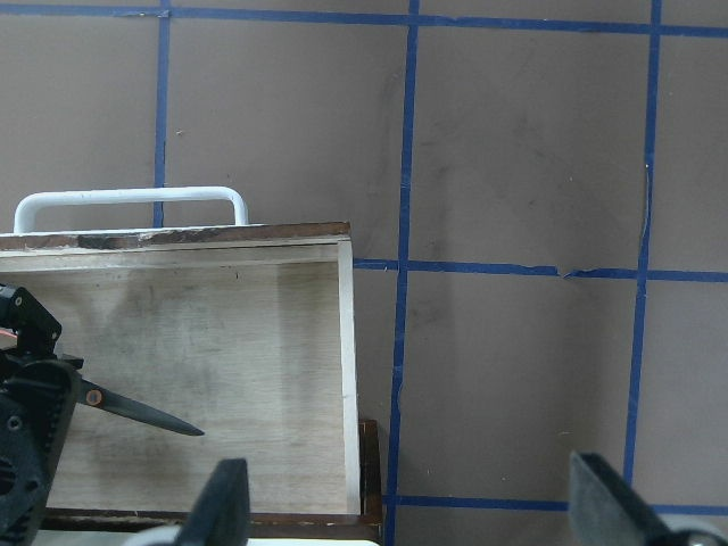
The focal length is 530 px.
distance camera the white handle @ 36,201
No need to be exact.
around 375 mm
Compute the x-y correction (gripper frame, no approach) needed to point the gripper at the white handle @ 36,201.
left by 249 mm and up by 87 mm
